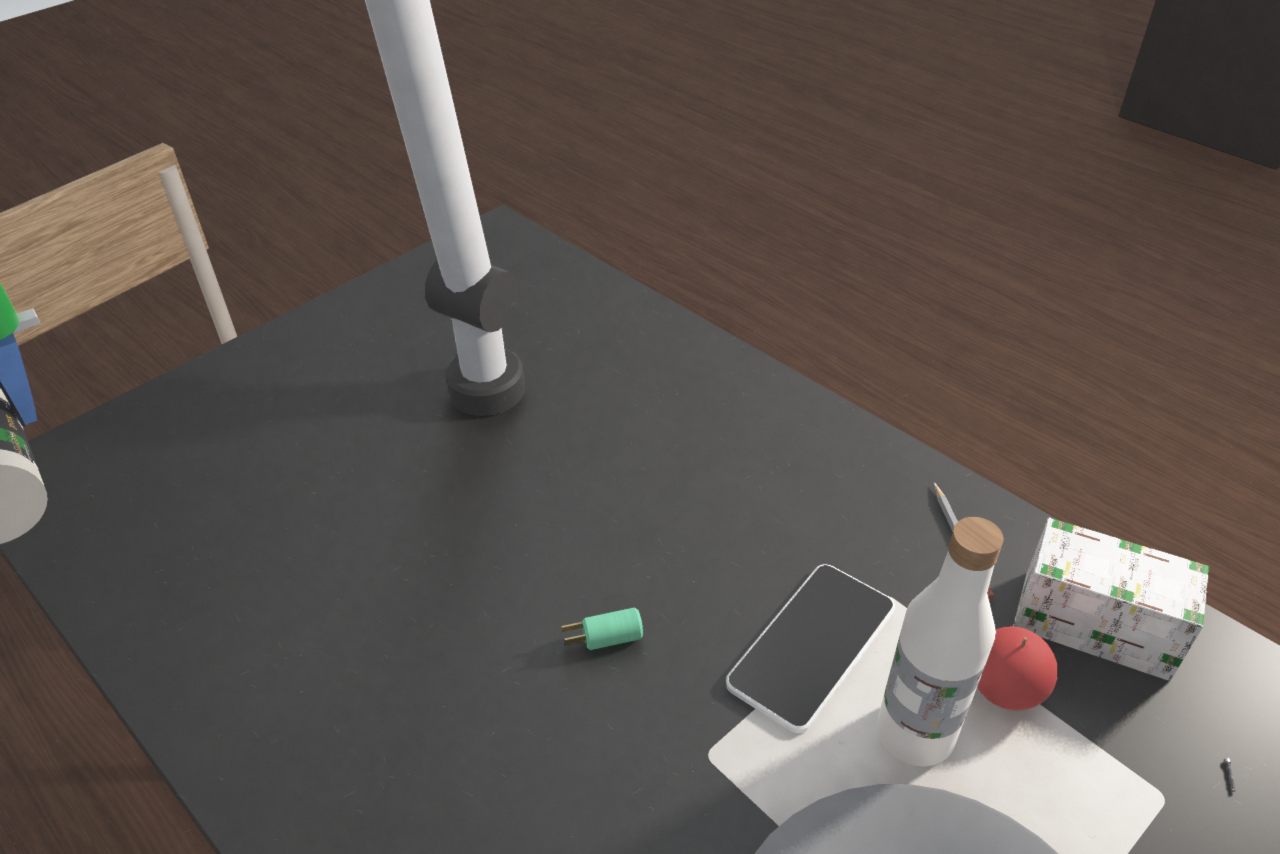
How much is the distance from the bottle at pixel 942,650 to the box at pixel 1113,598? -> I get 20.3 cm.
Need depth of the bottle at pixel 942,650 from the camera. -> About 68.3 cm from the camera.
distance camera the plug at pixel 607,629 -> 84.4 cm from the camera.
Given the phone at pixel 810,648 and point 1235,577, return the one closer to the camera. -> It's the phone at pixel 810,648.
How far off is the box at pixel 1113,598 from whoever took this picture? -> The camera is 79.9 cm from the box at pixel 1113,598.
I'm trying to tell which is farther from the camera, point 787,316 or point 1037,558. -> Point 787,316, I'd say.
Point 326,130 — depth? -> 336.8 cm.
